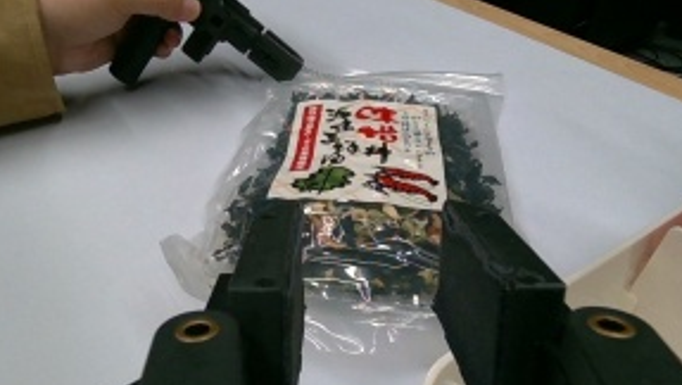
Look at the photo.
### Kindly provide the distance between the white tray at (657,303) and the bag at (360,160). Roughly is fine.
Approximately 17 centimeters.

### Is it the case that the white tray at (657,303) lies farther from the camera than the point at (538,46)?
No.

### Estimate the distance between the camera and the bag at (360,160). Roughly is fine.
Approximately 32 centimeters.

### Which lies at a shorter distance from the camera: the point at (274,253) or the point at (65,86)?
The point at (274,253).

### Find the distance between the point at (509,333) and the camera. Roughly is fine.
Approximately 7 centimeters.

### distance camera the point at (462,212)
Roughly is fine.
Approximately 10 centimeters.

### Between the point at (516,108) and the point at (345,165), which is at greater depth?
The point at (516,108).

